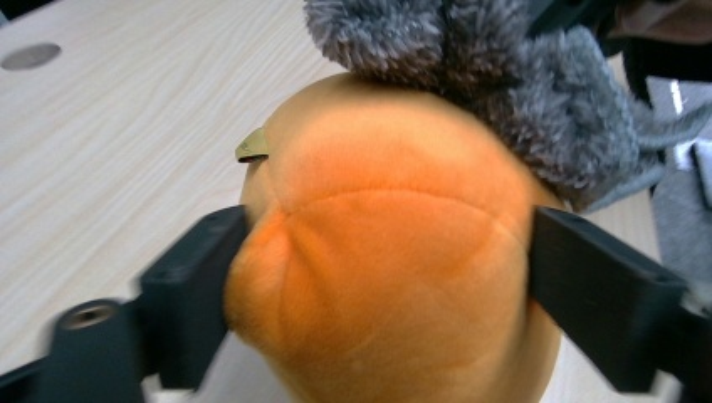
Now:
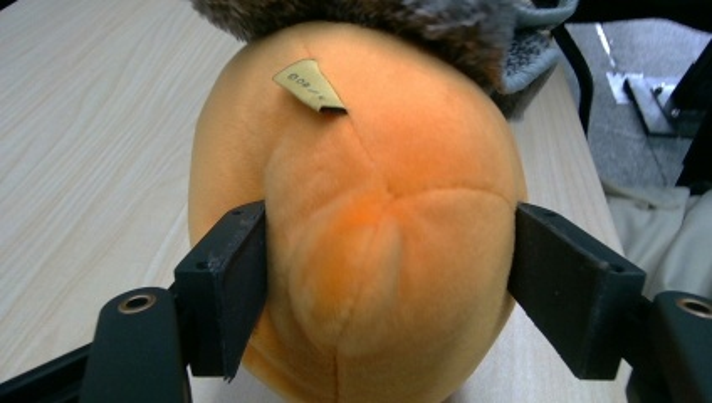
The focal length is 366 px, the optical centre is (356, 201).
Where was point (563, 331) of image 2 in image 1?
on the gripper
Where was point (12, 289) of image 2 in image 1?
[65, 270]
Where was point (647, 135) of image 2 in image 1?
[706, 208]
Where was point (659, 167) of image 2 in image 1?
[710, 244]
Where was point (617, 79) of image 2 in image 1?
[683, 142]
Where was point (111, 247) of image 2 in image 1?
[159, 248]
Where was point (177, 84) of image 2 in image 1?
[246, 89]
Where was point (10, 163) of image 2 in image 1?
[83, 140]
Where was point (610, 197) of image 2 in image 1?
hidden
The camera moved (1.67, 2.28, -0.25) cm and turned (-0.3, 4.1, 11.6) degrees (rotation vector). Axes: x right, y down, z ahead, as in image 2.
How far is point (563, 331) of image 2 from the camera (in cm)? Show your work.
Same point in image 1: it moves with the camera, so can't triangulate
Depth by eye ≈ 7.4 cm
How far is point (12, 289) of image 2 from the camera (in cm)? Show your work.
Same point in image 1: (65, 270)
Lens distortion: small
With the camera's turn undone = (65, 270) rotated by (0.3, -4.1, -11.6) degrees = (42, 335)
Disparity in y = 335 − 289 = 46 px
Pixels from centre = 335 − 201 = 134 px
Depth = (focal length × move down − pixels from centre × move ahead) ÷ disparity = (366 × 2.28 − 134 × (-0.25)) ÷ 46 = (834.48 − (-33.5)) ÷ 46 = 867.98 ÷ 46 = 18.9 cm
